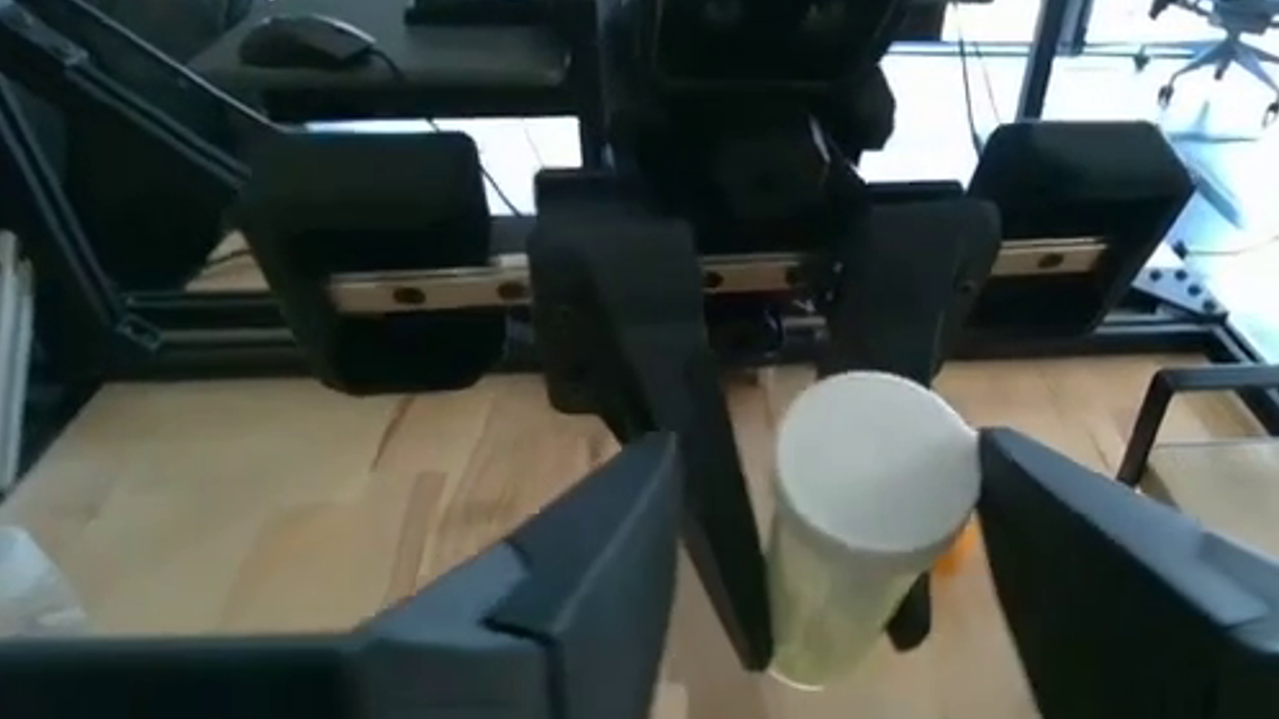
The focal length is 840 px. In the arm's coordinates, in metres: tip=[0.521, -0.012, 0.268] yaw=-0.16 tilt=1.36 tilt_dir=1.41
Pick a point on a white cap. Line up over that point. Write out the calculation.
White cap: at (874, 468)
Going straight down, the gripper lands at: (841, 462)
Error right in the image ≈ 0.004 m
Error up in the image ≈ -0.005 m
Image right, in the arm's axes = (cos(yaw), sin(yaw)) = (cos(-0.16), sin(-0.16)) = (0.987, -0.159)
Image up, in the arm's axes = (-sin(yaw), cos(yaw)) = (0.159, 0.987)
Move = error right · image right + error up · image up = 0.004 · (0.987, -0.159) + (-0.005) · (0.159, 0.987) = (0.003, -0.006) m
New position = tip + move = (0.521, -0.012) + (0.003, -0.006) = (0.524, -0.018) m
Length of the move = √(0.003² + (-0.006)²) = 0.007 m
Lined up to begin with (within 0.02 m)? 0.007 < 0.02, so yes
